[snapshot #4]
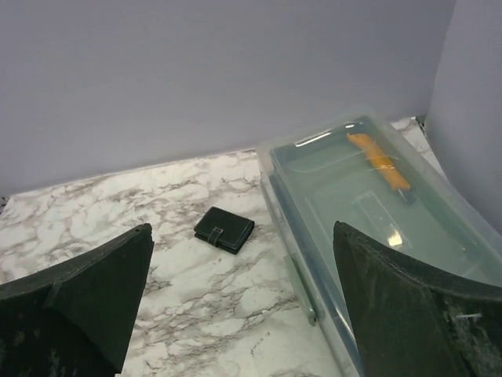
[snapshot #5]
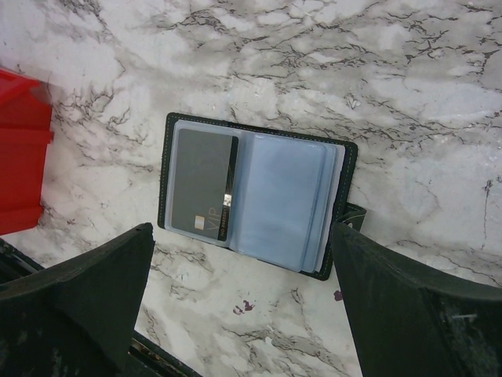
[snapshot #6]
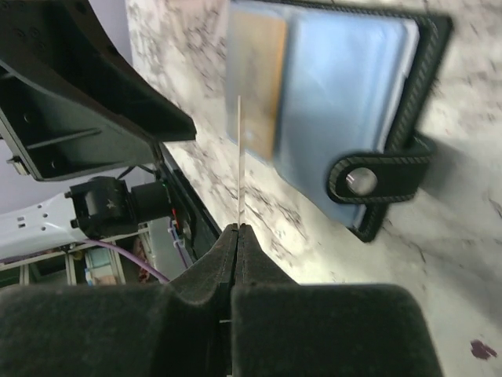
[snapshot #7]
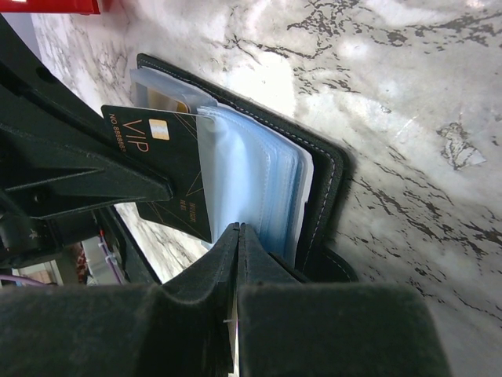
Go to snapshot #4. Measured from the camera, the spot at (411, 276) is 3 in away.
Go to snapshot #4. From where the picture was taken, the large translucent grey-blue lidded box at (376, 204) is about 16 in away.
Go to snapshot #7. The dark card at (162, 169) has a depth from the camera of 6 in.
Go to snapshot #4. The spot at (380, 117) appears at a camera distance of 18 in.
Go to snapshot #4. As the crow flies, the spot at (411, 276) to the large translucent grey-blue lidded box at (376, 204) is 13 in.
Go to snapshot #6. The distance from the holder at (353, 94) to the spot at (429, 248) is 3 in.
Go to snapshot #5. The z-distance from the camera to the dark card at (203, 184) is 10 in.
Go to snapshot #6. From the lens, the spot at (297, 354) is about 1 in away.
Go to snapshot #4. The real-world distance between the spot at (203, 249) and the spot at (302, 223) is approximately 12 in.
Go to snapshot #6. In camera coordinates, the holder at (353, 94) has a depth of 5 in.
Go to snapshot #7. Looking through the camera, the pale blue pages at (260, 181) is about 5 in away.
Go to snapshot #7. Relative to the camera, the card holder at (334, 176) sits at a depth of 4 in.
